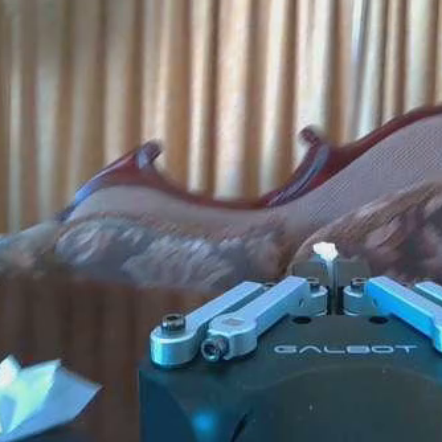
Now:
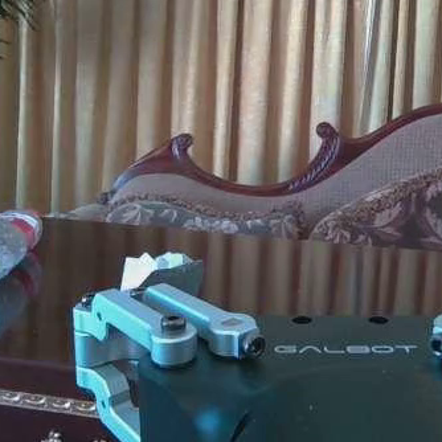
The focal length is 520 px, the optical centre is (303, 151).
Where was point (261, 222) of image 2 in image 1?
[238, 243]
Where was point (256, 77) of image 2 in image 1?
[234, 77]
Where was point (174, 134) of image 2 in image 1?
[143, 141]
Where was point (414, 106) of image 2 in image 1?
[408, 108]
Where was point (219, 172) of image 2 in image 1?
[195, 183]
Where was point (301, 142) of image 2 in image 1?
[284, 149]
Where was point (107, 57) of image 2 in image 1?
[71, 56]
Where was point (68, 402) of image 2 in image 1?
out of view
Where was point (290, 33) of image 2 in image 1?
[271, 29]
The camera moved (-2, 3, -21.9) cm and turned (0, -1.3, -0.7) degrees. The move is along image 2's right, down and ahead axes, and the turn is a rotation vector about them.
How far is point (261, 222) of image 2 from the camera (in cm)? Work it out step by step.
In image 1: (238, 243)
Lens distortion: small
Corrected for the turn = (238, 243) rotated by (0, 1.3, 0.7) degrees = (249, 242)
Disparity in y = 242 - 222 = 20 px
Pixels from centre = 242 - 151 = 91 px
Depth = (focal length * move down - pixels from centre * move ahead) / disparity = (520 * 3 - 91 * (-21.9)) / 20 = (1560 - (-1992.9)) / 20 = 3552.9 / 20 = 177.6 cm
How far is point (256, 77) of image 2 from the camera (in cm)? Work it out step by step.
In image 1: (234, 77)
Lens distortion: small
Corrected for the turn = (234, 77) rotated by (0, 1.3, 0.7) degrees = (247, 76)
Disparity in x = 247 - 256 = -9 px, too small to triangulate
Depth ~ 252.9 cm
